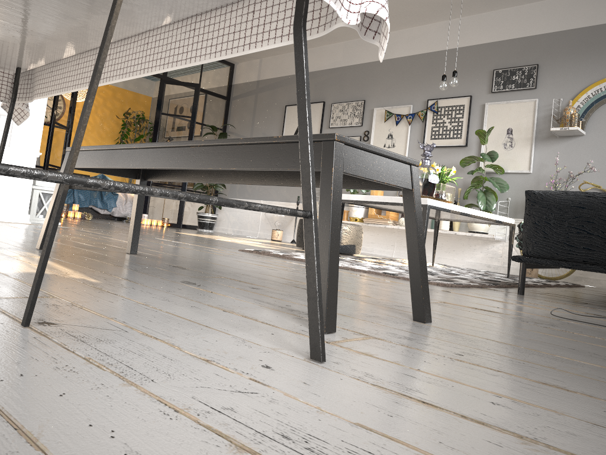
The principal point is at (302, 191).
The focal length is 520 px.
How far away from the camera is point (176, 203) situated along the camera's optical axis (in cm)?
819

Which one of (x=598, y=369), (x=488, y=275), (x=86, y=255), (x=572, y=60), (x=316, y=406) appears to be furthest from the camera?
(x=572, y=60)

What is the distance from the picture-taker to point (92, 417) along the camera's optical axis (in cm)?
55

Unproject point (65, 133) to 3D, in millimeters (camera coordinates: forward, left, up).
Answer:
(7120, 3231, 797)

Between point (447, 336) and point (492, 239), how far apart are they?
15.7 feet

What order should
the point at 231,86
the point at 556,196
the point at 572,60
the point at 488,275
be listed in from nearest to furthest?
the point at 556,196, the point at 488,275, the point at 572,60, the point at 231,86

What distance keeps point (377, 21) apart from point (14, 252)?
1.72 m

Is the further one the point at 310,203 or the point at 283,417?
the point at 310,203

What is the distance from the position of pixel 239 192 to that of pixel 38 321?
788cm

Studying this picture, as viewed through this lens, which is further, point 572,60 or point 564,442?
point 572,60

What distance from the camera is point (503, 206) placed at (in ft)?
18.8

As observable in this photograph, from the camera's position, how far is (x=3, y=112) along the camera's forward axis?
13.6ft

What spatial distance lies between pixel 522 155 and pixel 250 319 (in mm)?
5116

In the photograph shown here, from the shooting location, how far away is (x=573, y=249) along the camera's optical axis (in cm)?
269

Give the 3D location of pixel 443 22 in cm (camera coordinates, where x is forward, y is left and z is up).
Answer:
(655, -176, 211)

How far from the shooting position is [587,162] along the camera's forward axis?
5.22 meters

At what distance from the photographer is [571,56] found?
5.45 meters

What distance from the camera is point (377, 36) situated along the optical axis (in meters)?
1.03

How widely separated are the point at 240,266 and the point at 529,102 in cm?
434

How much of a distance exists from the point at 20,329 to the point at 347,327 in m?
0.69

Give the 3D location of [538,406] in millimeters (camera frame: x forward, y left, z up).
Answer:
(780, -351, -320)

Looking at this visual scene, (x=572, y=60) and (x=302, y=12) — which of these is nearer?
(x=302, y=12)

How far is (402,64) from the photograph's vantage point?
22.6 feet
